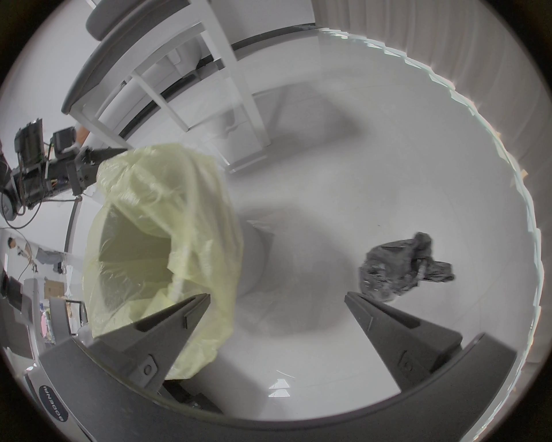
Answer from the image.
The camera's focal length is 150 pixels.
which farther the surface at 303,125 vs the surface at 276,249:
the surface at 303,125
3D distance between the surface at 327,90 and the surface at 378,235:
21.8 inches
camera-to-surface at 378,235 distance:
10.6 inches
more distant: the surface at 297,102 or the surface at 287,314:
the surface at 297,102
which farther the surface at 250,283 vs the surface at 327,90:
the surface at 327,90
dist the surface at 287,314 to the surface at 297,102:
25.3 inches
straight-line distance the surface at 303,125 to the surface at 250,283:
18.2 inches
